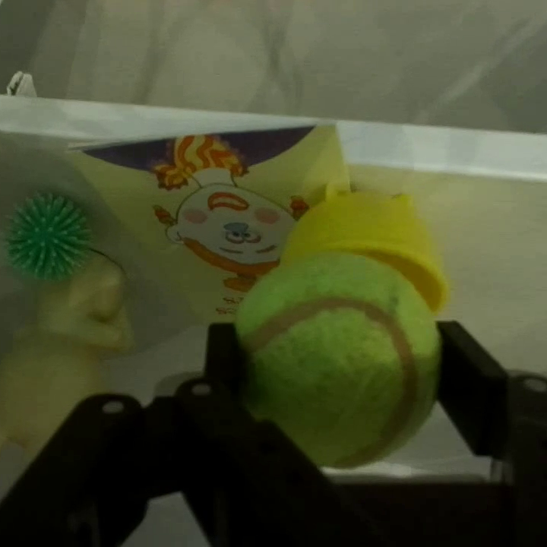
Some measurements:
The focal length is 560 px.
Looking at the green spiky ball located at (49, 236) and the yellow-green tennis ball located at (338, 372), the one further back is the green spiky ball.
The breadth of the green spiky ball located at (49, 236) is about 4 centimetres.
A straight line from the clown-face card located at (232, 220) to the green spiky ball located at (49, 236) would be 8 centimetres long.
